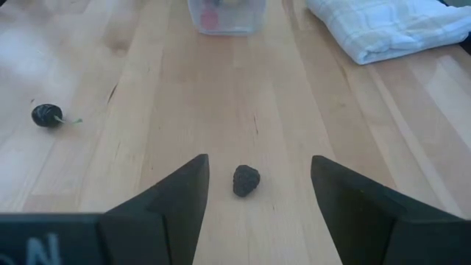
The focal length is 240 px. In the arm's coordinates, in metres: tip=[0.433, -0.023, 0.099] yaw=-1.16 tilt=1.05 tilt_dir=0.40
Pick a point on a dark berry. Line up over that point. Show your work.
Dark berry: pixel (246, 180)
Where the gripper would land: (246, 240)
Gap right in the image ≈ 0.000 m
Gap up in the image ≈ 0.046 m
Image right, in the arm's axes = (cos(yaw), sin(yaw)) = (cos(-1.16), sin(-1.16)) = (0.399, -0.917)
Image up, in the arm's axes = (-sin(yaw), cos(yaw)) = (0.917, 0.399)
Move = gap right × image right + gap up × image up = 0.000 × (0.399, -0.917) + 0.046 × (0.917, 0.399) = (0.042, 0.018) m
Target = tip + move = (0.433, -0.023) + (0.042, 0.018) = (0.475, -0.005) m
Length of the move = √(0.042² + 0.018²) = 0.046 m
Lined up before moving (within 0.02 m)? 0.046 ≥ 0.02, so no
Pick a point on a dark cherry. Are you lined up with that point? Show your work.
Dark cherry: pixel (46, 115)
Where the gripper would land: (246, 240)
Gap right in the image ≈ -0.200 m
Gap up in the image ≈ 0.110 m
Image right, in the arm's axes = (cos(yaw), sin(yaw)) = (cos(-1.16), sin(-1.16)) = (0.399, -0.917)
Image up, in the arm's axes = (-sin(yaw), cos(yaw)) = (0.917, 0.399)
Move = gap right × image right + gap up × image up = -0.200 × (0.399, -0.917) + 0.110 × (0.917, 0.399) = (0.021, 0.227) m
Target = tip + move = (0.433, -0.023) + (0.021, 0.227) = (0.454, 0.204) m
Length of the move = √(0.021² + 0.227²) = 0.228 m
Lined up (within 0.02 m)? 0.228 ≥ 0.02, so no
